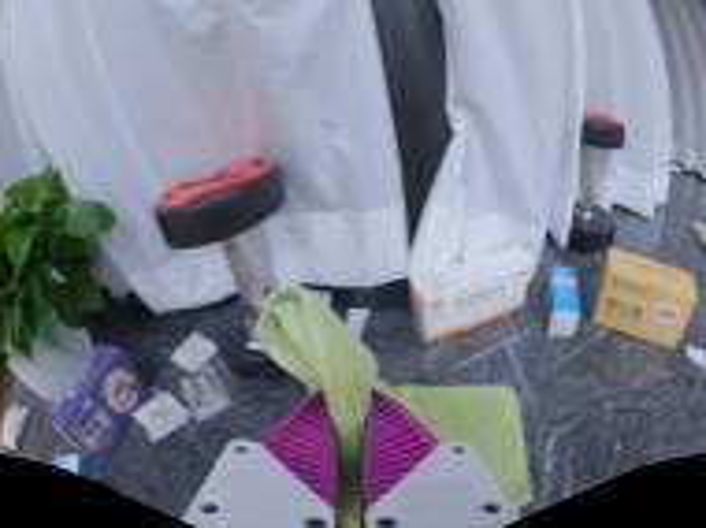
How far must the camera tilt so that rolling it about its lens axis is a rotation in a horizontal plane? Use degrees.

59 deg

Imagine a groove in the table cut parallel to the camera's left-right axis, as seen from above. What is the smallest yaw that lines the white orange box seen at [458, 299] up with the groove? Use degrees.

12 deg

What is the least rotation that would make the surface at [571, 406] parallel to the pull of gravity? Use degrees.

90 deg

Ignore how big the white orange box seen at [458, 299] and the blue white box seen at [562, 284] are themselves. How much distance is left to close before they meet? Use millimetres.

33 millimeters

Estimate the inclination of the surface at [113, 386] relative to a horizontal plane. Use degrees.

86 deg

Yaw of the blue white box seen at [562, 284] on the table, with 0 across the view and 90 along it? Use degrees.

66 deg

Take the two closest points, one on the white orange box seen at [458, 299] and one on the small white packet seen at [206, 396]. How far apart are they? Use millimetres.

274 millimeters

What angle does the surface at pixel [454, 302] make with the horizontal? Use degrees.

86 deg

